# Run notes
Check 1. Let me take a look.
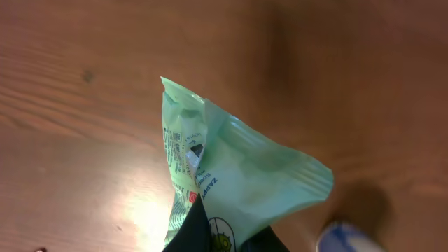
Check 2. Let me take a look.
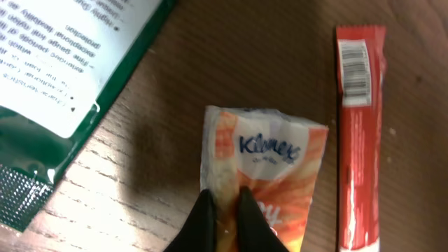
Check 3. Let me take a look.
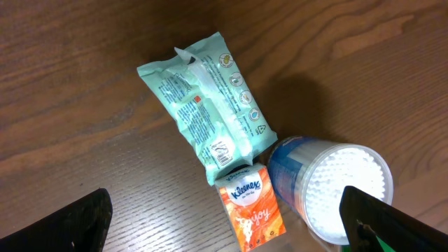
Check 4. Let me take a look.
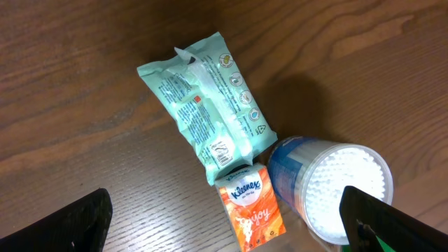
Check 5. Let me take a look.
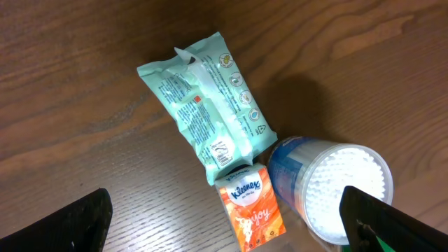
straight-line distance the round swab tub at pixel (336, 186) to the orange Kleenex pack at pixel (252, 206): 7.7 cm
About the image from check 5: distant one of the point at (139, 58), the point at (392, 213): the point at (139, 58)
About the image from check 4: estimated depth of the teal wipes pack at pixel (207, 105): 20.8 cm
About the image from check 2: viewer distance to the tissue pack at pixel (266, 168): 9.2 cm
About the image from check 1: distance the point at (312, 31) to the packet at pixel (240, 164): 28.3 cm
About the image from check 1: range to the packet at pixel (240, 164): 8.0 cm
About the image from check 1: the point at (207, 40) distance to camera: 29.9 cm
